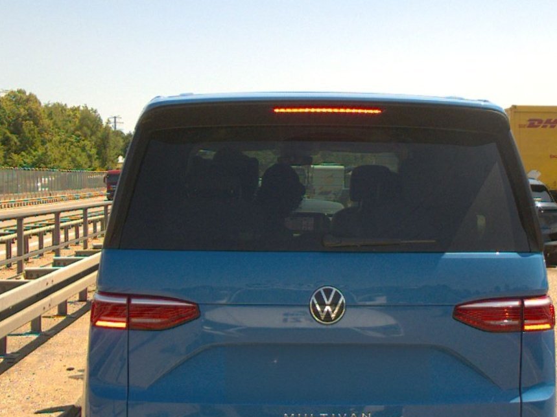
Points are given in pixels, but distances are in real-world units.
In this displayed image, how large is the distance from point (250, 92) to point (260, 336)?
3.55 feet

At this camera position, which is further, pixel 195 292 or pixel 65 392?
pixel 65 392

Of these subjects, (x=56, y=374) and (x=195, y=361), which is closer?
(x=195, y=361)

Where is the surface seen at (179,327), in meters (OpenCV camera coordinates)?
(-0.36, 0.41, 3.81)

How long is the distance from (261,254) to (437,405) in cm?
82

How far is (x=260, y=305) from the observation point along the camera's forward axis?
375 centimetres

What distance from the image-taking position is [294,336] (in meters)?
3.75

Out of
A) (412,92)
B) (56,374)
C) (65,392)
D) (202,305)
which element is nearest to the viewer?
(202,305)

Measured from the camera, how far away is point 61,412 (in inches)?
266

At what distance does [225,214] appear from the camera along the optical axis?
4031 mm

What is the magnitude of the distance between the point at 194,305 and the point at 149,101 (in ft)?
2.43

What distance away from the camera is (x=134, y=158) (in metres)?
3.93

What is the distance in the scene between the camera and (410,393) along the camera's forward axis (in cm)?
377

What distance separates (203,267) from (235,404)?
480 mm

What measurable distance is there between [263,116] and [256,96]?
0.24 ft

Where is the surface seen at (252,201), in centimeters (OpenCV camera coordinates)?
(-10, -3, 399)

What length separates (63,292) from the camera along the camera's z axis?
30.8 ft

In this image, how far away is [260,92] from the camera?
4.23 m

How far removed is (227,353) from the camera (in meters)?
3.78

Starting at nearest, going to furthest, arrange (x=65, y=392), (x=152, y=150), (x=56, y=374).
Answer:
(x=152, y=150), (x=65, y=392), (x=56, y=374)

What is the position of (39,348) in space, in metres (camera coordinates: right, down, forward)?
(-2.08, 1.16, 9.12)

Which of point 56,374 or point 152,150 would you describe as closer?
point 152,150

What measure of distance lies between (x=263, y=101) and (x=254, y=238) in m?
0.48
